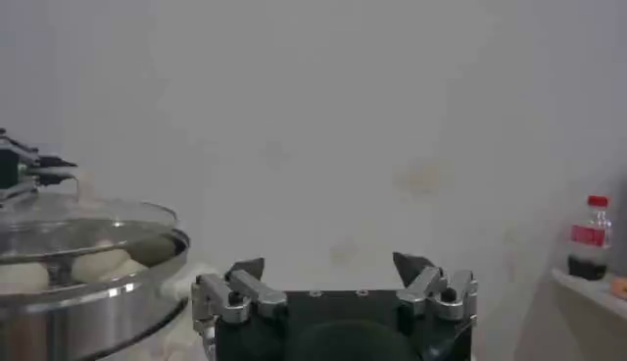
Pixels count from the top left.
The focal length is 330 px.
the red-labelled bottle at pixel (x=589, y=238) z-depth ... 63.0cm.
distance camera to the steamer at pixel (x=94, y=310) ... 30.1cm.
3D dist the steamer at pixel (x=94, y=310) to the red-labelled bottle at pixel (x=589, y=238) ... 81.2cm.
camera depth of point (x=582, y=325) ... 75.1cm.
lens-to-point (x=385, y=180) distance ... 73.1cm.
